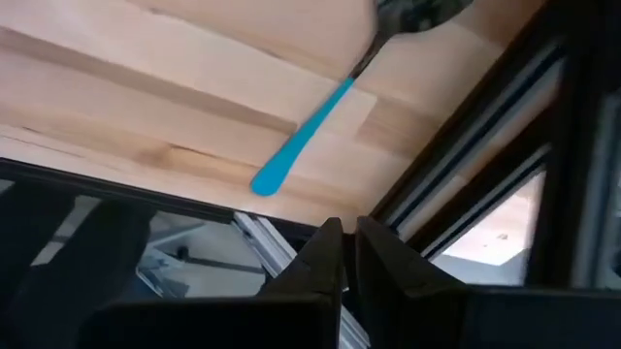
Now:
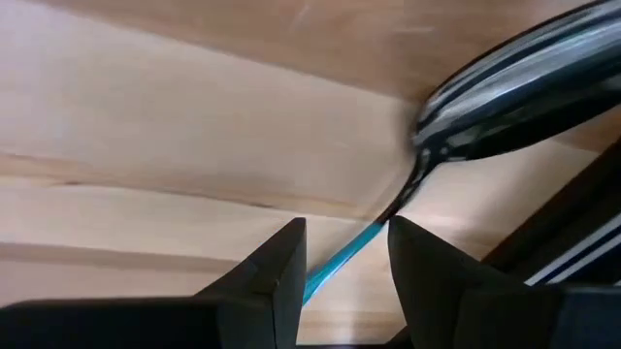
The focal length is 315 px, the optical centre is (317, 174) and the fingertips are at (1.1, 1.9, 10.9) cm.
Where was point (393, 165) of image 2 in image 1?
[360, 31]
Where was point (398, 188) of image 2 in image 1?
[362, 53]
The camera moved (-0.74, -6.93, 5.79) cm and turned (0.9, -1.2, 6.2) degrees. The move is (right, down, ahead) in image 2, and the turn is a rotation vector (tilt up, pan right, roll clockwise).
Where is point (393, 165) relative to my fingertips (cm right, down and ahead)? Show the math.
Same point in image 1: (360, 31)
Lens distortion: small
With the camera's turn undone = (360, 31) rotated by (-0.9, 1.2, -6.2) degrees = (351, 32)
Disparity in y = 32 - 165 = -133 px
Pixels from centre = 32 - 174 = -142 px
Depth = (focal length × move down - pixels from centre × move ahead) / disparity = (315 × (-6.93) - (-142) × 5.79) / (-133) = (-2182.95 - (-822.18)) / (-133) = -1360.77 / (-133) = 10.2 cm
Right of the camera = (x - centre x) × depth / focal length = (393 - 317) × 10.2 / 315 = 2.5 cm
Down from the camera = (y - centre y) × depth / focal length = (165 - 174) × 10.2 / 315 = -0.3 cm
From the fingertips = (right, down, depth) - fingertips = (2.5, -0.3, 10.2) - (1.1, 1.9, 10.9) = (1.4, -2.2, -0.7) cm
Is that point where the fingertips would close? no
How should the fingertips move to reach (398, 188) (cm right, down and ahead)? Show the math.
Same point in image 1: (362, 53)
Lens distortion: small
With the camera's turn undone = (362, 53) rotated by (-0.9, 1.2, -6.2) degrees = (355, 54)
Disparity in y = 54 - 188 = -134 px
Pixels from centre = 54 - 174 = -120 px
Depth = (focal length × move down - pixels from centre × move ahead) / disparity = (315 × (-6.93) - (-120) × 5.79) / (-134) = (-2182.95 - (-694.8)) / (-134) = -1488.15 / (-134) = 11.1 cm
Right of the camera = (x - centre x) × depth / focal length = (398 - 317) × 11.1 / 315 = 2.9 cm
Down from the camera = (y - centre y) × depth / focal length = (188 - 174) × 11.1 / 315 = 0.5 cm
From the fingertips = (right, down, depth) - fingertips = (2.9, 0.5, 11.1) - (1.1, 1.9, 10.9) = (1.8, -1.4, 0.2) cm
Is that point where the fingertips would close? maybe
